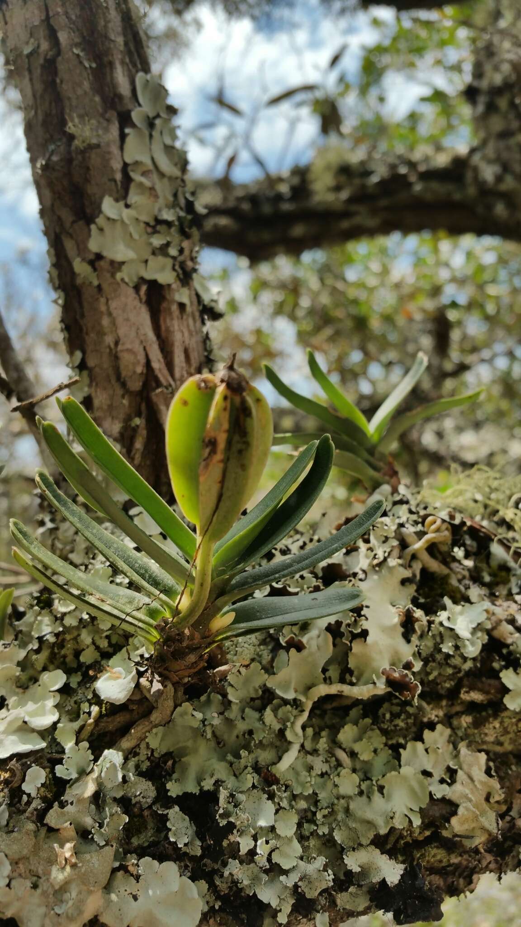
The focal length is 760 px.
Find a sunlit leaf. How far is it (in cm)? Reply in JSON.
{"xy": [126, 475], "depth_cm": 19.9}
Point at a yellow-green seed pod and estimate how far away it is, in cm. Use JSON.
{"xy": [233, 452], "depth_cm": 16.7}
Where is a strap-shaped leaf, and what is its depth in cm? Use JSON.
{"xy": [106, 501], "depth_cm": 19.6}
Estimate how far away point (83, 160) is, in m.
0.275
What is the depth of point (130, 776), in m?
0.199
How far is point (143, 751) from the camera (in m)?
0.206
